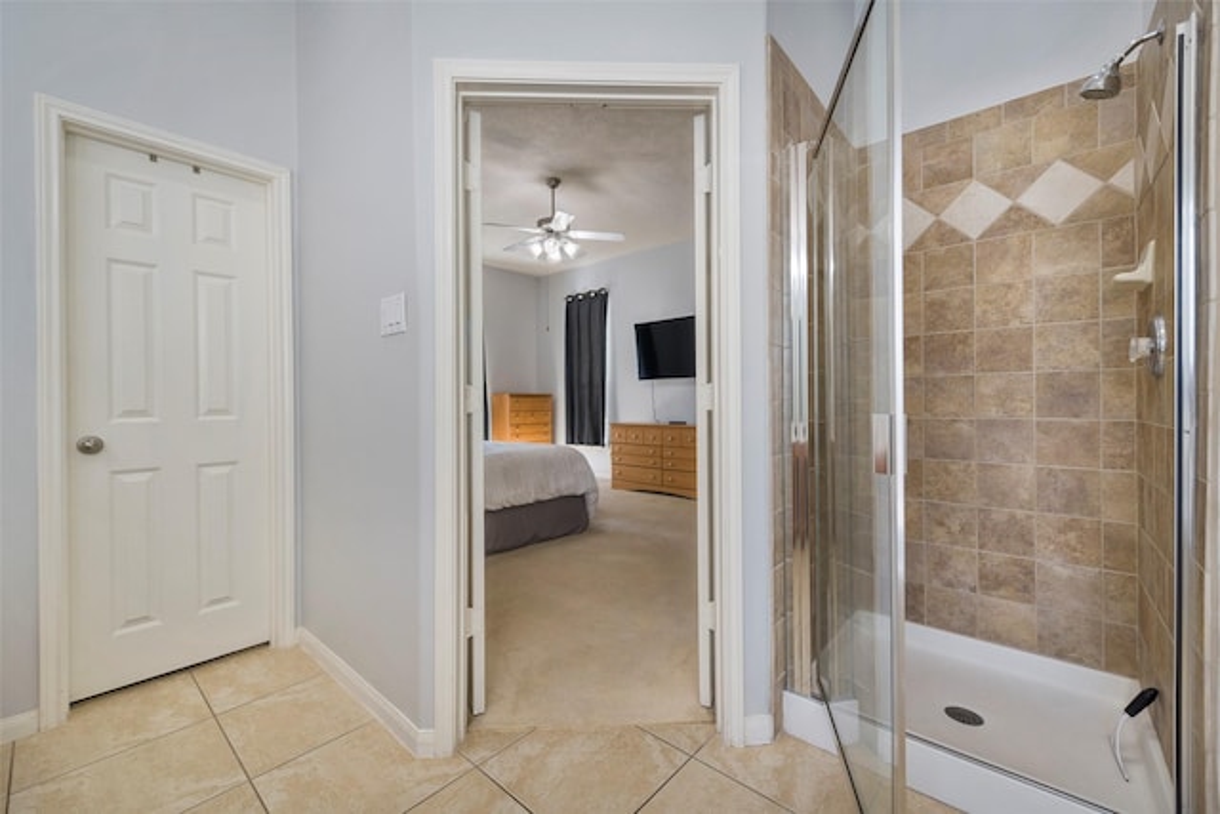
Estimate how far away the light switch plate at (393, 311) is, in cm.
158.0
